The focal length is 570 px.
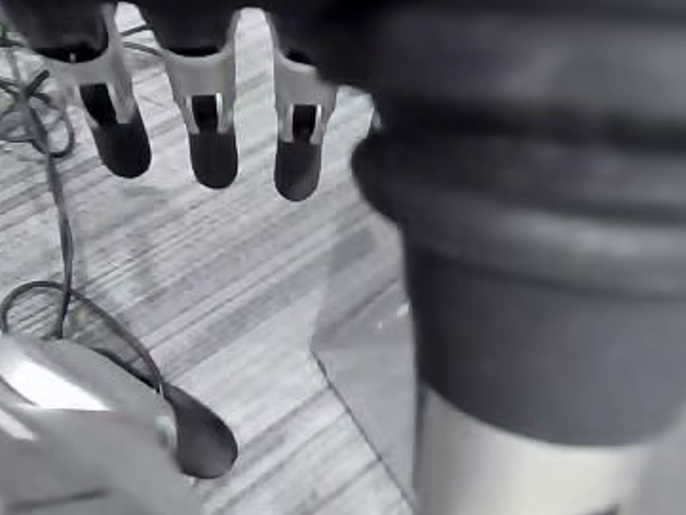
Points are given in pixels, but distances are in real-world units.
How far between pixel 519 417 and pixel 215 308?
0.54 metres

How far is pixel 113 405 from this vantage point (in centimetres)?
30.5

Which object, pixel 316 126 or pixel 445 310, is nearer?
pixel 445 310

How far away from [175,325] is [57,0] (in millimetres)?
529

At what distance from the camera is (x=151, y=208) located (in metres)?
0.58

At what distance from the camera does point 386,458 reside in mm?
617

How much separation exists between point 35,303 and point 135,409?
25.0cm

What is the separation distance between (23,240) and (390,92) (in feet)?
1.88

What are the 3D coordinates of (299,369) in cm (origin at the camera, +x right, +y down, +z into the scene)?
(-4.8, 12.0, 60.3)

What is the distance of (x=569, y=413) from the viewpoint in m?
0.07

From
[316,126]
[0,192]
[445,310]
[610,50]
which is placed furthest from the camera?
[0,192]

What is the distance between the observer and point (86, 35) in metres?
0.12

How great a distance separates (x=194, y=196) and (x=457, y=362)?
56.0 cm

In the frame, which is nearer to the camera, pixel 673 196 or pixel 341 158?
pixel 673 196

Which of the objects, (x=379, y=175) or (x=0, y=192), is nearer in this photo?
(x=379, y=175)

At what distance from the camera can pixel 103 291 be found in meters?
0.55

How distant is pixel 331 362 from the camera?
61.5 cm

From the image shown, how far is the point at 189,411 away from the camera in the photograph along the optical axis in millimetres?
522

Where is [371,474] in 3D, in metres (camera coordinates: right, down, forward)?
(0.029, 0.232, 0.610)

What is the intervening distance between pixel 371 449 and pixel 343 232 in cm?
23.7

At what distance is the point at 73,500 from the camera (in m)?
0.18

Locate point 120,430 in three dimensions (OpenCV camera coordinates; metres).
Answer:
(-0.113, 0.088, 0.280)

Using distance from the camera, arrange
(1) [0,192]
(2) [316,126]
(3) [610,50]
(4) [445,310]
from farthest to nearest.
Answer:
(1) [0,192] > (2) [316,126] > (4) [445,310] > (3) [610,50]
